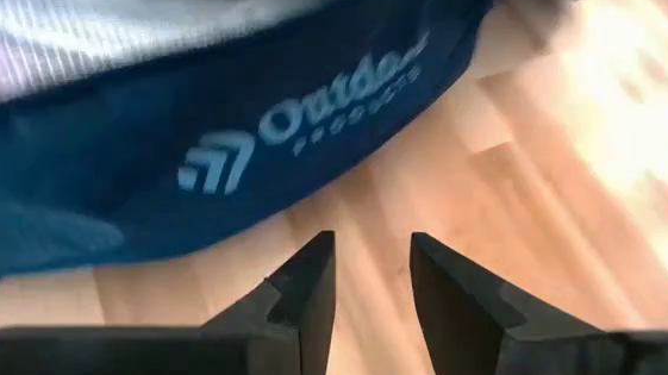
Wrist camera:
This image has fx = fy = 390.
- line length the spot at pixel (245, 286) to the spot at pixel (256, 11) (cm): 14
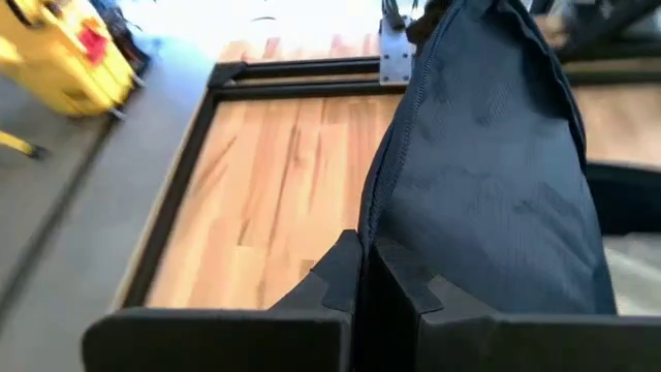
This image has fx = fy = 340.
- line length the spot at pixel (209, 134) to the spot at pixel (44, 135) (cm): 193
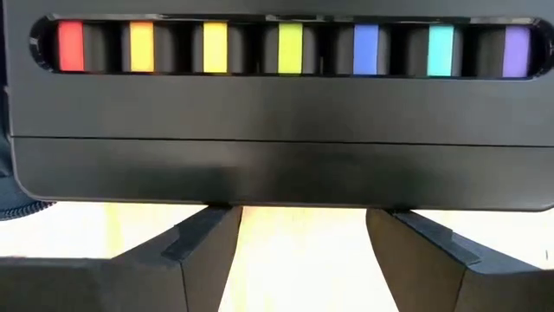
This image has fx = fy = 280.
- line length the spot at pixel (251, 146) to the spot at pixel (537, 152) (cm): 9
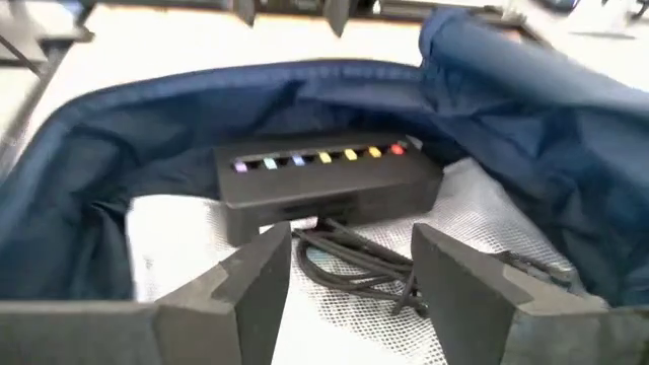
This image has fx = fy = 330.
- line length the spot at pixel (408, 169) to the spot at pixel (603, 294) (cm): 16
